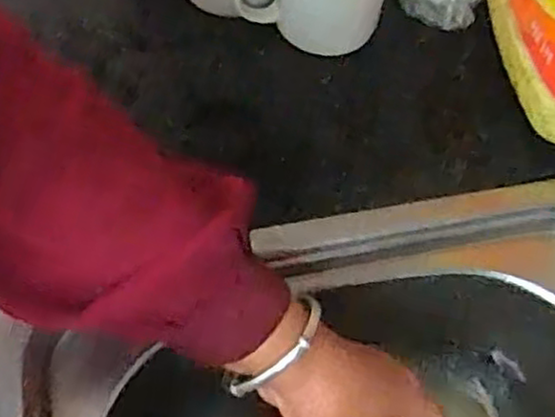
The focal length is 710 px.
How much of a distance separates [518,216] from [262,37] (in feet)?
0.70

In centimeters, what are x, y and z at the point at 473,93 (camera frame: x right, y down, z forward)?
(13.5, -7.9, 49.2)

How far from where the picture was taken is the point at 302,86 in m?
0.50

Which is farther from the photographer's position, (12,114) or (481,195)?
(481,195)

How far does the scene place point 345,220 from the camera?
438 mm

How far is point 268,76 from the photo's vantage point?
50.8 cm

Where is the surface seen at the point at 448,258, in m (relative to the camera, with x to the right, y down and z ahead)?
(0.106, 0.031, 0.452)

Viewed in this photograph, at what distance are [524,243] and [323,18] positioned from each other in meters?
0.20

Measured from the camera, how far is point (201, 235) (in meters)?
0.32

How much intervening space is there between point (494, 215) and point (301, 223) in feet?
0.39

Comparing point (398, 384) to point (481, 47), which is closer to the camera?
point (398, 384)

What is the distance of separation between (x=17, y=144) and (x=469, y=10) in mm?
347

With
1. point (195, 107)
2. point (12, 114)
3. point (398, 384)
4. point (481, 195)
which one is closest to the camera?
point (12, 114)

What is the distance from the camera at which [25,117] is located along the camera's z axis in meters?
0.28

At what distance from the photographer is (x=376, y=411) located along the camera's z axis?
0.38 meters

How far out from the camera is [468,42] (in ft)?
1.66

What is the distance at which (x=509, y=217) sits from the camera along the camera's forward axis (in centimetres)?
44.7

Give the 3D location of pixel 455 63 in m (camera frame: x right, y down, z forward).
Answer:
(0.125, -0.102, 0.501)

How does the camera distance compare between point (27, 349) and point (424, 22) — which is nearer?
point (27, 349)

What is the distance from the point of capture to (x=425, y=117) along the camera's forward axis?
491 mm

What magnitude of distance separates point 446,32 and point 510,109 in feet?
0.24

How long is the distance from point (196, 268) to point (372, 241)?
150 millimetres

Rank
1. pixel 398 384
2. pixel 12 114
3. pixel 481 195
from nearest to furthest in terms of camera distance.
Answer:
pixel 12 114 < pixel 398 384 < pixel 481 195
